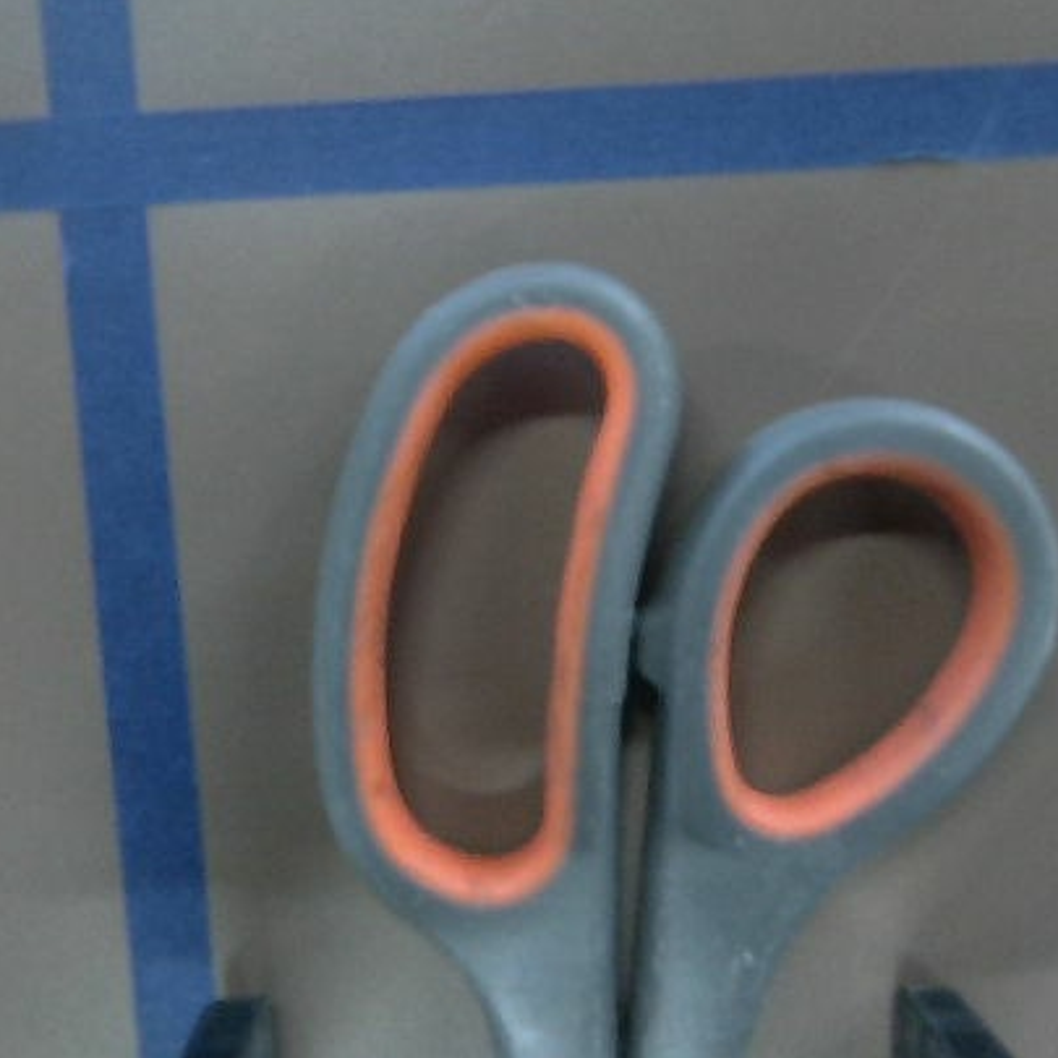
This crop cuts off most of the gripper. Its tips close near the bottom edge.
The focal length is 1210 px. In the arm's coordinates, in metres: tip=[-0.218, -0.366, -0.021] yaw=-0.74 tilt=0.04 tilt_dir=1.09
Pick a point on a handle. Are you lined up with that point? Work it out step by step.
Handle: at (523, 915)
Going straight down, the gripper lands at: (576, 1041)
Error right in the image ≈ -0.007 m
Error up in the image ≈ 0.025 m
Image right, in the arm's axes = (cos(yaw), sin(yaw)) = (cos(-0.74), sin(-0.74)) = (0.738, -0.674)
Image up, in the arm's axes = (-sin(yaw), cos(yaw)) = (0.674, 0.738)
Move = error right · image right + error up · image up = -0.007 · (0.738, -0.674) + 0.025 · (0.674, 0.738) = (0.012, 0.023) m
Target = tip + move = (-0.218, -0.366) + (0.012, 0.023) = (-0.206, -0.343) m
Length of the move = √(0.012² + 0.023²) = 0.026 m
Lined up (within 0.02 m)? 0.026 ≥ 0.02, so no
